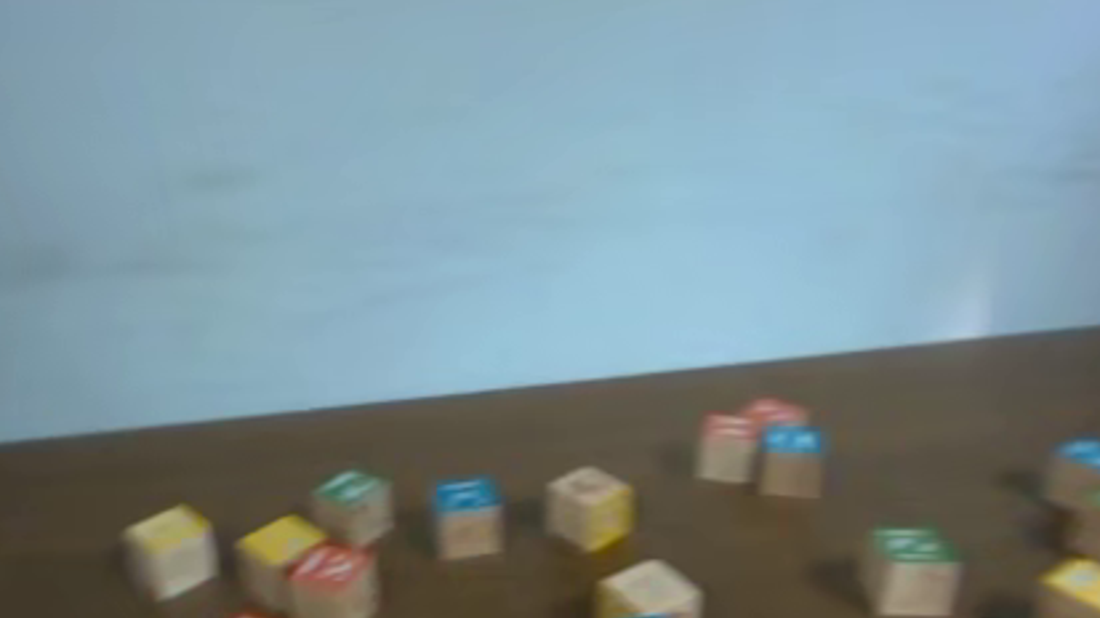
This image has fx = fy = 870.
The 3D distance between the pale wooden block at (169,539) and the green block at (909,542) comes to 36 centimeters.
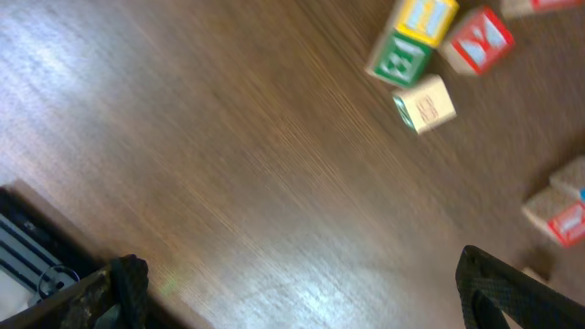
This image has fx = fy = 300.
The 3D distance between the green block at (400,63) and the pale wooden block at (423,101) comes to 3 centimeters.
